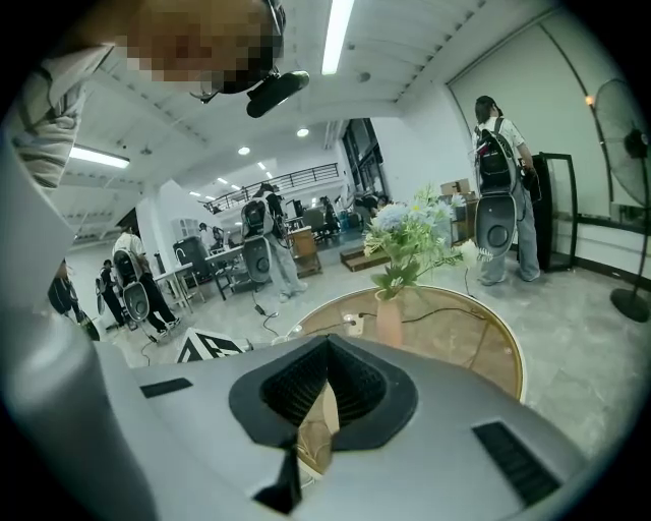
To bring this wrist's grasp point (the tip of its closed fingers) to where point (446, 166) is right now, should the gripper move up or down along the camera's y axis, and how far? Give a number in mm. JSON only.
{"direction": "up", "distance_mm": 1574}

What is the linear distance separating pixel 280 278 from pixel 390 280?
167.3 cm

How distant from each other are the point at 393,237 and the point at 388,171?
4.253 metres

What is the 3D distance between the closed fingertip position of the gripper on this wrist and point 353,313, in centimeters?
50.9

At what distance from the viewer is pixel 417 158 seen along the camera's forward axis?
7.951 ft

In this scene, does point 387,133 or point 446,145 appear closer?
point 446,145

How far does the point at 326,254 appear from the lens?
8.901ft

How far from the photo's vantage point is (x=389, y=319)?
29.1 cm

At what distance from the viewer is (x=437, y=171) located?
6.915 feet

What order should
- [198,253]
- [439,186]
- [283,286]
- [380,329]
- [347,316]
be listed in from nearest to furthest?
[380,329] < [347,316] < [283,286] < [439,186] < [198,253]

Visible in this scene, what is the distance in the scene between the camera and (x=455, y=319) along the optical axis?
0.375 m

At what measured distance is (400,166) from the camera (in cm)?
301.1

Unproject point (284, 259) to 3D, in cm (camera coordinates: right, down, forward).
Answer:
(-48.5, 1.1, 174.5)

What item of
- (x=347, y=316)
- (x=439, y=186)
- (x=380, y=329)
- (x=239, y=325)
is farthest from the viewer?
(x=439, y=186)

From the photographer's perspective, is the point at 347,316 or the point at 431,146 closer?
the point at 347,316

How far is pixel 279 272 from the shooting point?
1.784 m

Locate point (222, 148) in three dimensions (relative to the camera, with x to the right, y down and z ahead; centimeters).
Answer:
(-187.5, -200.8, 209.0)

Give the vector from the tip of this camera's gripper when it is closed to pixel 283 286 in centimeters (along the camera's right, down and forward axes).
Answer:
(-51.4, 28.2, 170.9)

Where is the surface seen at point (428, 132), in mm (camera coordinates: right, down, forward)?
(1777, -2187, 1896)

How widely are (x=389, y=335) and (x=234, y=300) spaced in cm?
251.5

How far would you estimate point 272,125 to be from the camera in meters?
2.079

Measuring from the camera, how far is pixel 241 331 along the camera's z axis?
4.379 ft

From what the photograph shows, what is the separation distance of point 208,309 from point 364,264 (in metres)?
2.543

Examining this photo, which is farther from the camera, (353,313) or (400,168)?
(400,168)

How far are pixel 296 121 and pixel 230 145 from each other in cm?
125.1

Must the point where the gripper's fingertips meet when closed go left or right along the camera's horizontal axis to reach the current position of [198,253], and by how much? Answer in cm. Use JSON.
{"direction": "left", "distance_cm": 268.7}

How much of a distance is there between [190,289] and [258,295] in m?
1.864
